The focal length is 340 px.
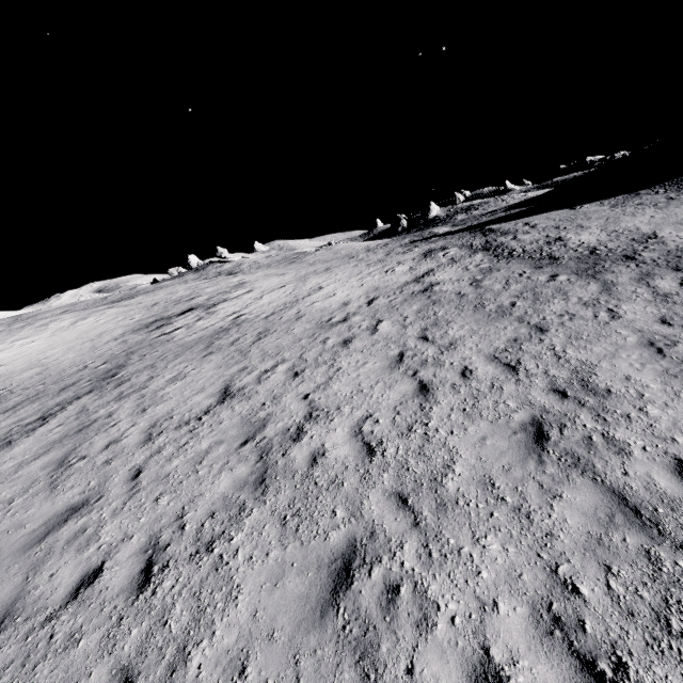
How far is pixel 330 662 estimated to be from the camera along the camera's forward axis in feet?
12.6

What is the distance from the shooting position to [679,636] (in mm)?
3424

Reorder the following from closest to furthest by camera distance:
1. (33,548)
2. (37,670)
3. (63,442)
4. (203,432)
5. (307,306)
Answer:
(37,670)
(33,548)
(203,432)
(63,442)
(307,306)

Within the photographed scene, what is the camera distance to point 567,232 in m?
18.6

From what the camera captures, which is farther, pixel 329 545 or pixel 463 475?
pixel 463 475

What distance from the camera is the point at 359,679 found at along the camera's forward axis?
3645 millimetres

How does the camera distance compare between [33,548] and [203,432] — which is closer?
[33,548]

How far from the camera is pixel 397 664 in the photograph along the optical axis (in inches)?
145

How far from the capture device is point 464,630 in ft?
12.6

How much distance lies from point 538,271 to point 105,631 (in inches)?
628

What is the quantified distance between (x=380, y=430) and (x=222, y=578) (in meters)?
3.72

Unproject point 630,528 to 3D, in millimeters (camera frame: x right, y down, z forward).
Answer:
(3738, 2425, 4422)

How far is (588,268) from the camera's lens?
12914mm

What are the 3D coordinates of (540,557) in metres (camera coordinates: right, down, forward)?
(2.53, 2.75, 4.34)

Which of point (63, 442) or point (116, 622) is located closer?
point (116, 622)

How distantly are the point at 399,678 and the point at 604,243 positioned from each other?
17878 millimetres

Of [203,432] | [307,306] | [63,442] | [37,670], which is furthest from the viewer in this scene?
[307,306]

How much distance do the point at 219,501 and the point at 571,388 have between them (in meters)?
7.34

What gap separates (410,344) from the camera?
10.4 meters

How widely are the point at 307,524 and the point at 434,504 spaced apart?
204cm

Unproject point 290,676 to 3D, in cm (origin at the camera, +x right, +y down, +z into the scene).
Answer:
(-56, 371, 379)

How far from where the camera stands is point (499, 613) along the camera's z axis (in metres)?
3.91

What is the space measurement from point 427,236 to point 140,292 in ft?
93.7
